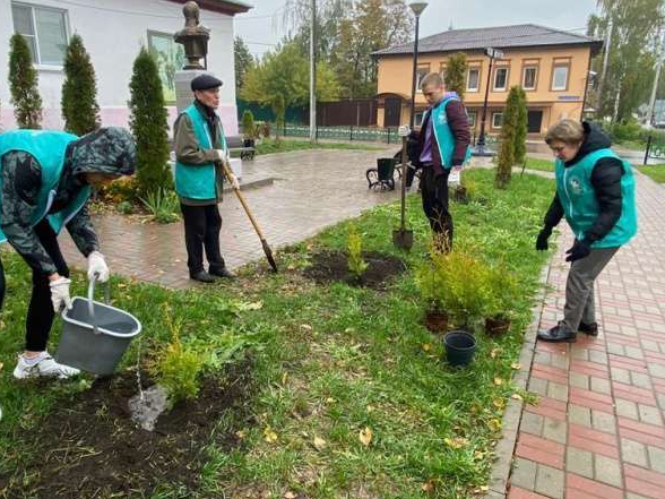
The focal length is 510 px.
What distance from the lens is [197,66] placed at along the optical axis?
311 inches

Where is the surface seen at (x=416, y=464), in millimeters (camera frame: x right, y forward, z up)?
(389, 2514, -1031)

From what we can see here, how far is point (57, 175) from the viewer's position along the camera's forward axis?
227 cm

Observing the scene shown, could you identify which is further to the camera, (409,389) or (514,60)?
(514,60)

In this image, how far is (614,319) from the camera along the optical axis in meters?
4.58

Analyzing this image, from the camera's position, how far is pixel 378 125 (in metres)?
35.8

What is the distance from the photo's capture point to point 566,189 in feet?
12.3

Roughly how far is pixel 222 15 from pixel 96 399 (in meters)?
16.3

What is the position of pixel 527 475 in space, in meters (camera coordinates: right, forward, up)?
(0.92, 2.57, -1.09)

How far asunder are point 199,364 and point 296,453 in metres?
0.66

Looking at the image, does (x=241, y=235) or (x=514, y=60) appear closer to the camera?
(x=241, y=235)

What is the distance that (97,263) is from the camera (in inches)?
95.5

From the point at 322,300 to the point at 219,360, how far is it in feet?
4.52

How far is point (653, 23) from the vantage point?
39489 mm

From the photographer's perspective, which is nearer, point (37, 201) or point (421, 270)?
point (37, 201)

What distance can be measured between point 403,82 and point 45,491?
119ft

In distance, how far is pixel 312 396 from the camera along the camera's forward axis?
2990mm

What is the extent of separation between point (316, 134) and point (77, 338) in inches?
1050

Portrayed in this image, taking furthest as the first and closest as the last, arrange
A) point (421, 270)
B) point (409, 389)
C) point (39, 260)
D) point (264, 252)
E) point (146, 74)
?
point (146, 74) → point (264, 252) → point (421, 270) → point (409, 389) → point (39, 260)

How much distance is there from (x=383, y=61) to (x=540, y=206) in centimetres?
2919

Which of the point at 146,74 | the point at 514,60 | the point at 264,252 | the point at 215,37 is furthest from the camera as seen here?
the point at 514,60

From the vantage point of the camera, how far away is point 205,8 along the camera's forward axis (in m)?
15.4

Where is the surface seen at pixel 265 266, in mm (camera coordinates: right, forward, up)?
(-709, 5113, -166)
